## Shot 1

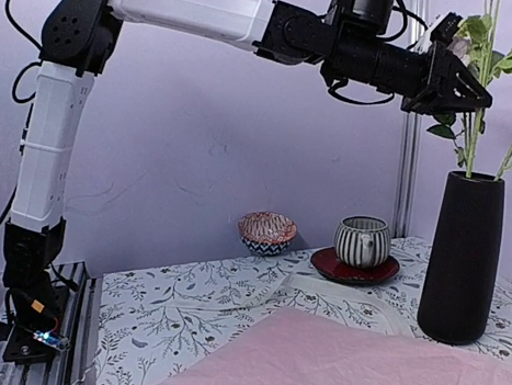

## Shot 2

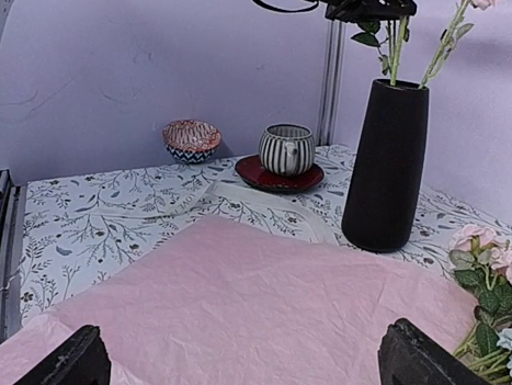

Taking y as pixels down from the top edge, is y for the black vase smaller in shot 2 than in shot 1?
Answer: Yes
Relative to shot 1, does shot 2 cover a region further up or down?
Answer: Down
